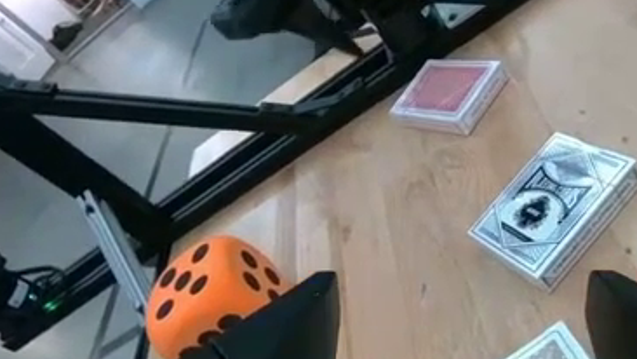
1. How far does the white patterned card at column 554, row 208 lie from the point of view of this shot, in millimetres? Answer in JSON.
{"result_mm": 313}
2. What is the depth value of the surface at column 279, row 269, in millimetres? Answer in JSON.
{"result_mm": 501}
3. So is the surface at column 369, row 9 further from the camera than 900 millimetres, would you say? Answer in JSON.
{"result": false}
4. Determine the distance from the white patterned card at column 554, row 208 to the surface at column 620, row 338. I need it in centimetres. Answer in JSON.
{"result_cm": 24.6}
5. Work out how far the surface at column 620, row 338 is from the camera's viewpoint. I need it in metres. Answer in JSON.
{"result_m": 0.084}
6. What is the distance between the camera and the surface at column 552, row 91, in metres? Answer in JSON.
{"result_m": 0.406}
